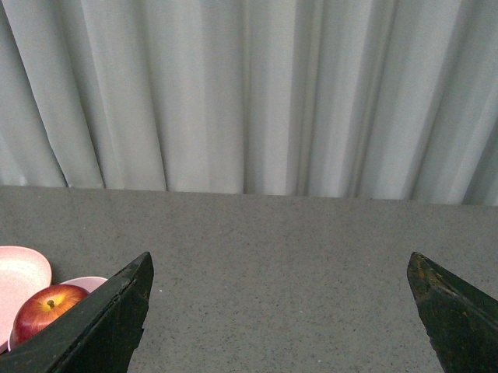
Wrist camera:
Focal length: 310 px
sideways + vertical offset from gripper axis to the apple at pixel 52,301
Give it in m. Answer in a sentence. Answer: The gripper should go 0.215 meters to the left and 0.192 meters down.
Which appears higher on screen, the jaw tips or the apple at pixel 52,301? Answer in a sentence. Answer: In the photo, the jaw tips appear higher than the apple at pixel 52,301.
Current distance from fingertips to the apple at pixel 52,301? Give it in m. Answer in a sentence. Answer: Distance from the claw tips to the apple at pixel 52,301 is estimated at 0.322 meters.
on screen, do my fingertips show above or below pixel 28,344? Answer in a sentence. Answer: The fingertips appear above pixel 28,344 in the picture.
